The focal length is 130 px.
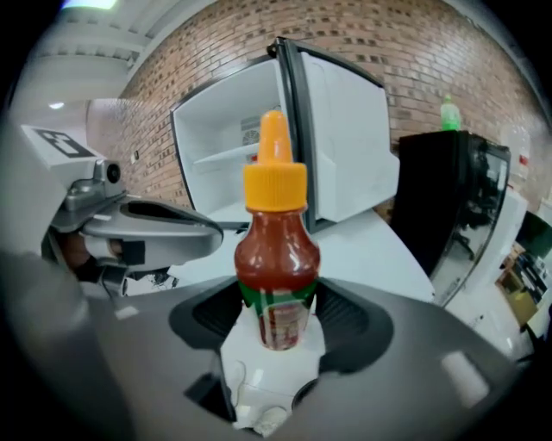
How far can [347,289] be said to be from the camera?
61 mm

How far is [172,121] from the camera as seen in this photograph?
0.321 metres

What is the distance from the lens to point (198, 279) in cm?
27.5

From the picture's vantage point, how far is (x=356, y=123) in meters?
0.269

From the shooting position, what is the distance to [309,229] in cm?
30.5

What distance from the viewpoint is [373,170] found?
1.110ft

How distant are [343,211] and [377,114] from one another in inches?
13.49

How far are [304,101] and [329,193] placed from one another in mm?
188

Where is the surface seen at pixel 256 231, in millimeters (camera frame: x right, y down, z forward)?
(-11, 9, 68)

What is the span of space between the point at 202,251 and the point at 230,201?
0.539 metres

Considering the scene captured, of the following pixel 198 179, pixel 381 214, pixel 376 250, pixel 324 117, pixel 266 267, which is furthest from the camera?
pixel 381 214

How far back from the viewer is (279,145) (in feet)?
0.191

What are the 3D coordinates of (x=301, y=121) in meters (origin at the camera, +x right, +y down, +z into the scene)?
(0.044, -0.175, 0.210)

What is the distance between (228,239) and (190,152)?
0.344 metres

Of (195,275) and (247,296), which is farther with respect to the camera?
(195,275)

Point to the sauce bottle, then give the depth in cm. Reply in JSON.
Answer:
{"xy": [276, 259], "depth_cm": 6.3}

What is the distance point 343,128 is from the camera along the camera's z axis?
0.849ft

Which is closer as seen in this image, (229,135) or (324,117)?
(324,117)
